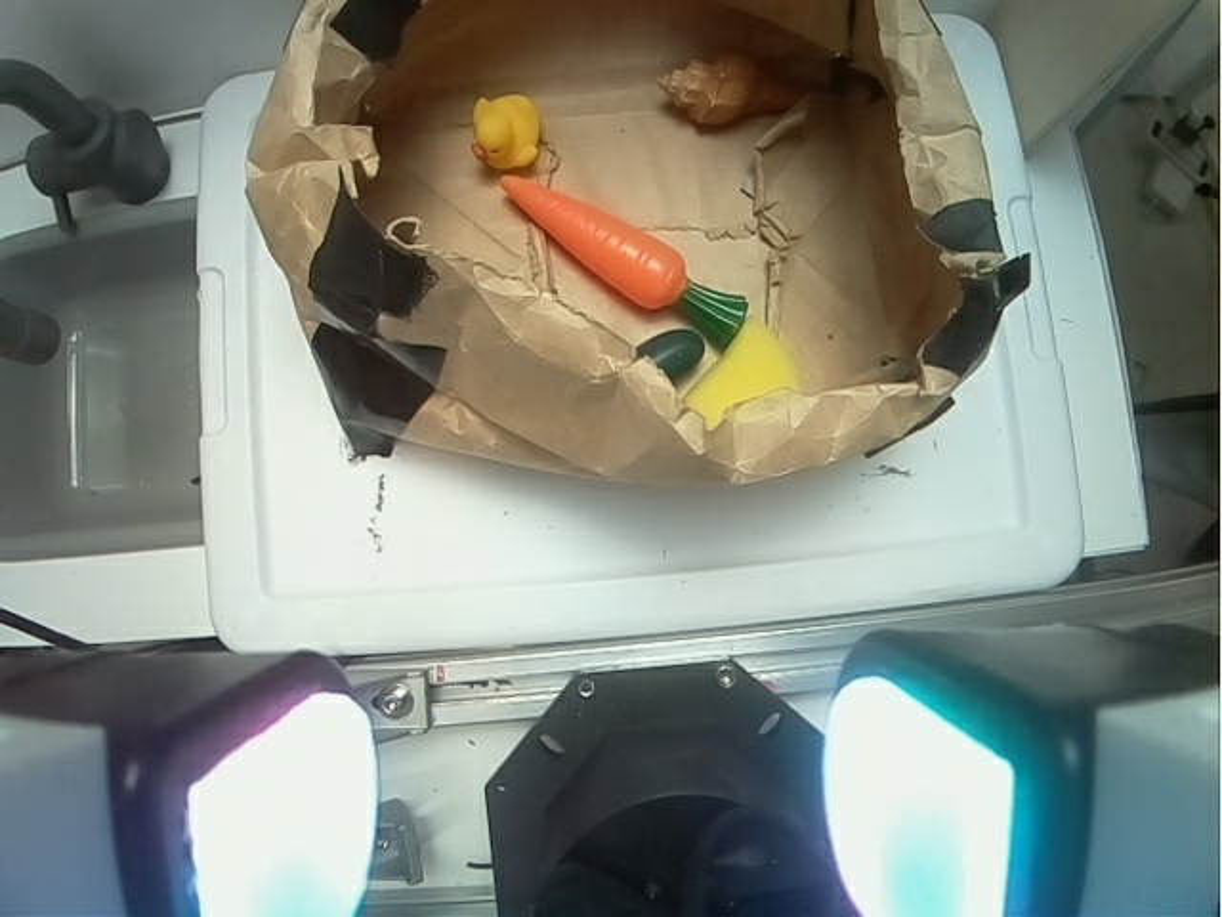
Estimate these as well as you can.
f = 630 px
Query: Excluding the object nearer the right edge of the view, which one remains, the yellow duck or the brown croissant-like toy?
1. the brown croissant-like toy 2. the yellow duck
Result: 2
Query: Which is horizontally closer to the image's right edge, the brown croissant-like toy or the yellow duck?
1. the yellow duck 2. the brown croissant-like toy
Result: 2
